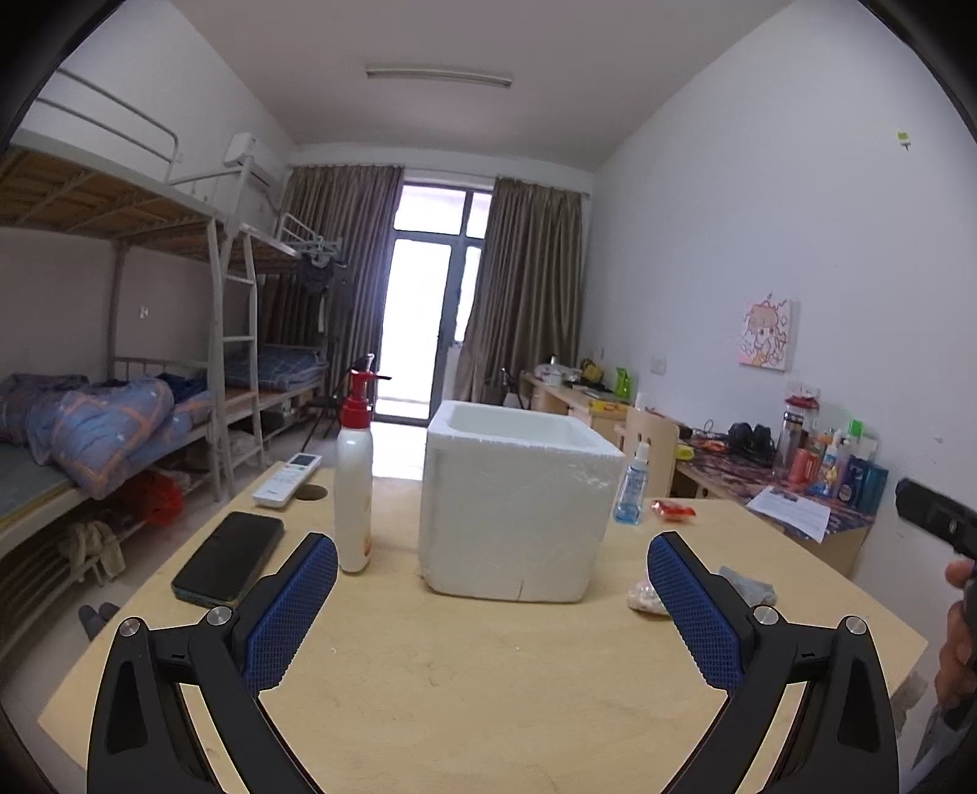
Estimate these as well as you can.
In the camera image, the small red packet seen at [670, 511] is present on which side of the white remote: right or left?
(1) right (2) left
1
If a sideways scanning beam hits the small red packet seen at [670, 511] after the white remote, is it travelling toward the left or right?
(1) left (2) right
2
